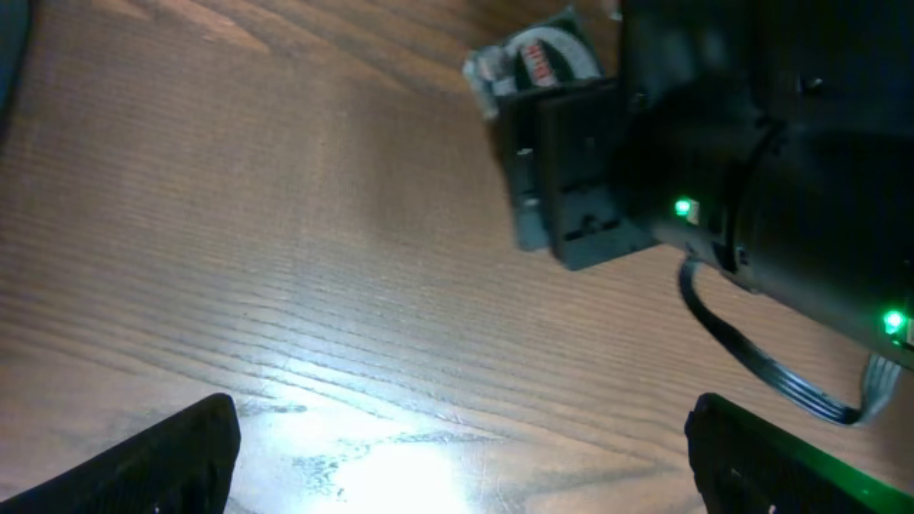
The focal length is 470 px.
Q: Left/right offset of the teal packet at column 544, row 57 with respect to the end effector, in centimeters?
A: Roughly 4.3 centimeters right for the teal packet at column 544, row 57.
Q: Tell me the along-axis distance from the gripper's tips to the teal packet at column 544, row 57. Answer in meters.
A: Roughly 0.188 meters.
